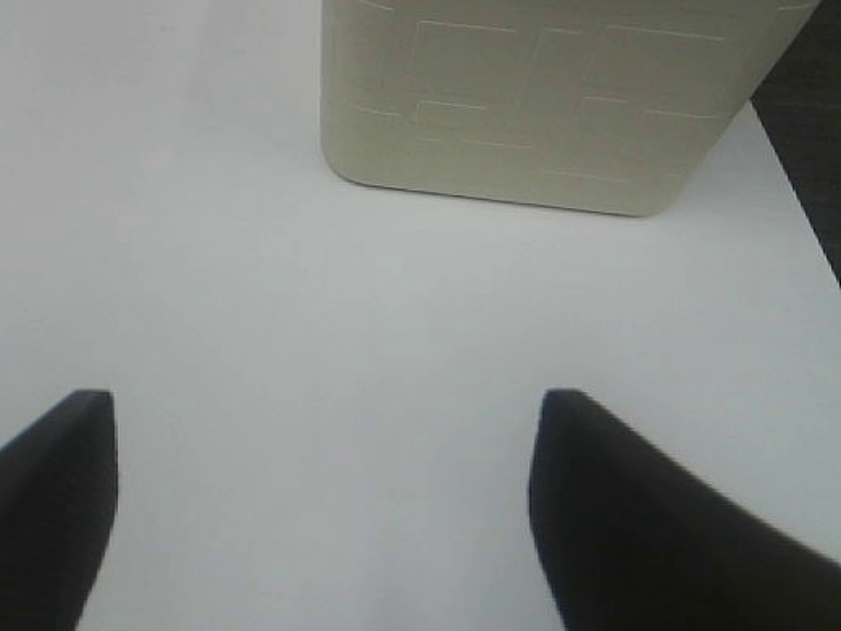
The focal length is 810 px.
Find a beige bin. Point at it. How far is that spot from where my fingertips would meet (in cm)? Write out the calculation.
Where the fingertips would meet: at (326, 449), depth ≈ 12.0 cm
Beige bin: at (535, 60), depth ≈ 37.6 cm
Ahead = object depth - fingertip depth = 37.6 - 12.0 = 25.6 cm
Right of the fingertips ≈ 9.7 cm
Down from the fingertips ≈ -11.5 cm
Distance = sqrt(ahead^2 + right^2 + down^2) = sqrt(25.6^2 + 9.7^2 + (-11.5)^2) = 29.7 cm
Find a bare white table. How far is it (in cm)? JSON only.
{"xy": [133, 204], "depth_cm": 45.8}
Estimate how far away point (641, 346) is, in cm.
42.2
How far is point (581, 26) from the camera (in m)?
0.357
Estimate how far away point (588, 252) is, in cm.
45.9
